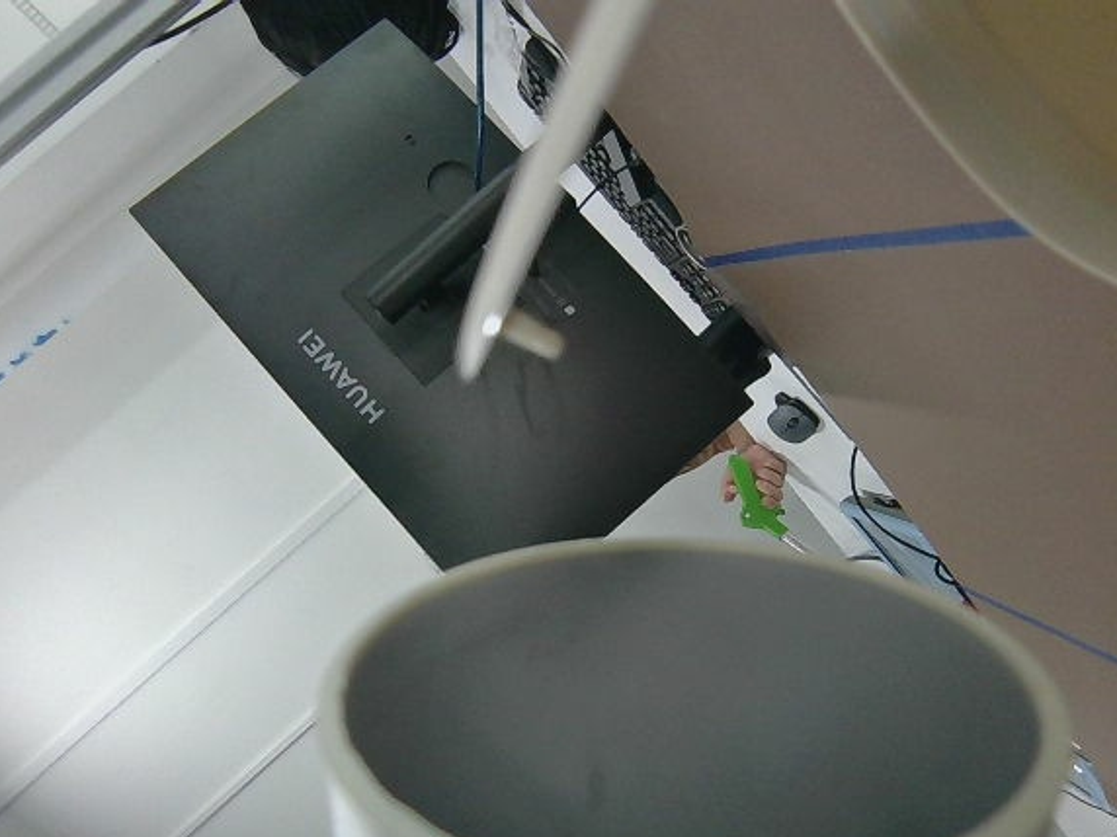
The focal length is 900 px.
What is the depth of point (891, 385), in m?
0.642
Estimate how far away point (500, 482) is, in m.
0.805
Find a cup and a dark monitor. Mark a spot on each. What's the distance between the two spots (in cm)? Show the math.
Cup: at (666, 740), depth: about 14.8 cm
Dark monitor: at (288, 223), depth: about 84.0 cm
Offset in the image plane: about 39.8 cm
Depth offset = 84.0 - 14.8 = 69.2 cm
Distance = sqrt(offset in the image plane^2 + depth offset^2) = sqrt(39.8^2 + 69.2^2) = 79.8 cm
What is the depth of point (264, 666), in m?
2.598
